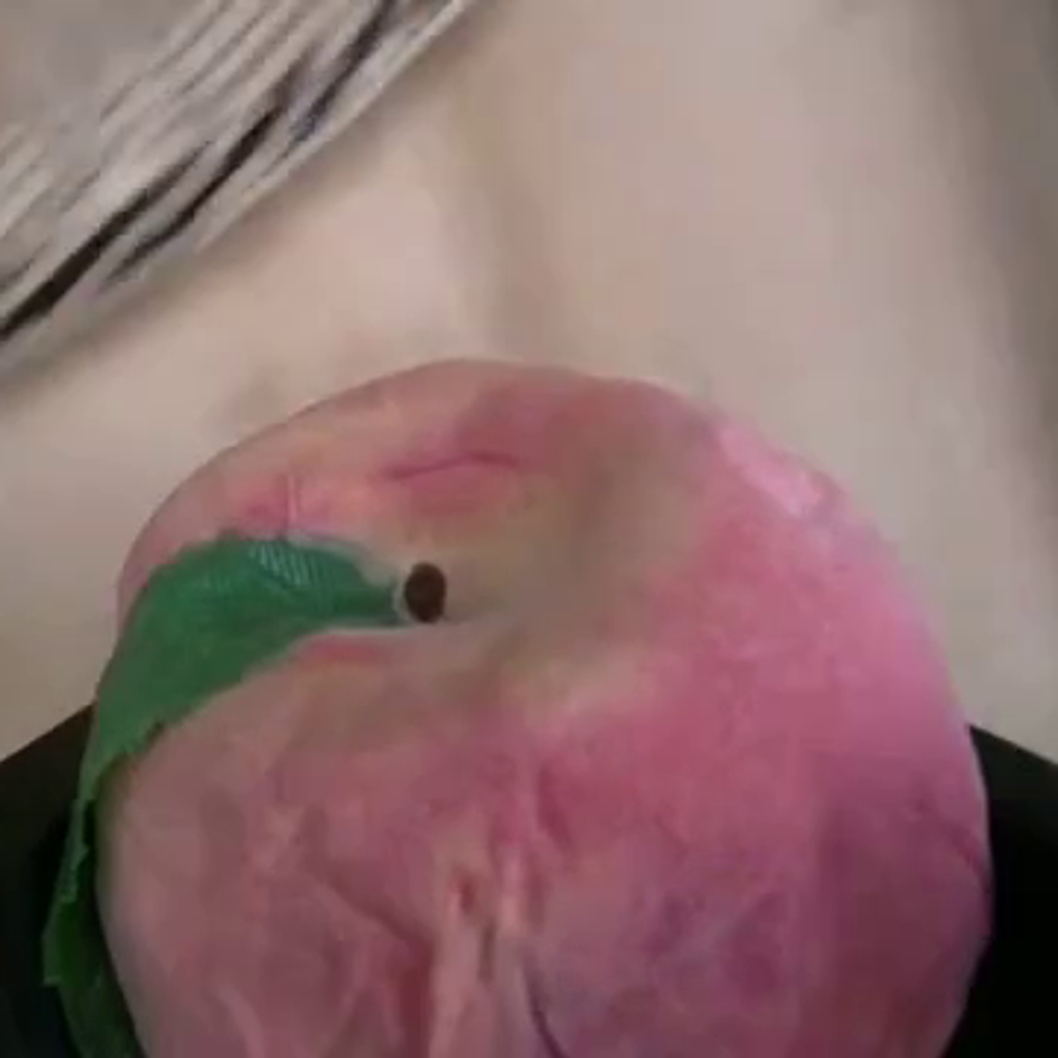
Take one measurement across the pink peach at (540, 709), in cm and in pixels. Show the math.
True span ≈ 6.3 cm
Endpoints: (98, 709), (956, 709)
Span in the image = 956 - 98 = 858 px
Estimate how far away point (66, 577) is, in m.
0.14
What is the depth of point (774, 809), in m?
0.06
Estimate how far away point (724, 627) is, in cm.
6.5
